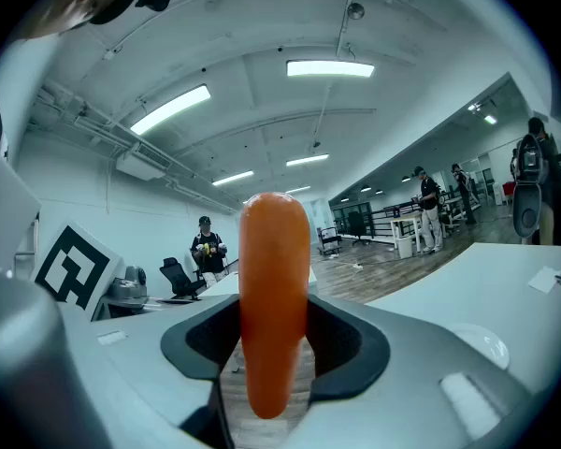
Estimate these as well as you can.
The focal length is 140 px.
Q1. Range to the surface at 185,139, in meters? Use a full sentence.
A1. The photo places the surface at 185,139 at a depth of 2.15 m.

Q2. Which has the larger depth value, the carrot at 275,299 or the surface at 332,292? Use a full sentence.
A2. When the carrot at 275,299 and the surface at 332,292 are compared by camera distance, the farther is the surface at 332,292.

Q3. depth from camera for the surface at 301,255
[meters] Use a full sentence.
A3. The camera is separated from the surface at 301,255 by 0.08 m.

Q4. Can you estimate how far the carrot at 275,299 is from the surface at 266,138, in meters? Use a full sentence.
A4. A string stretched from the surface at 266,138 to the carrot at 275,299 would measure 3.47 m.

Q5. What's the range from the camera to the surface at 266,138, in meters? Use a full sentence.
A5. As far as I can tell, the surface at 266,138 is 2.90 m from the camera.

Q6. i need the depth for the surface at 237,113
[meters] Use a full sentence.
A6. The surface at 237,113 sits 1.99 m from the camera.

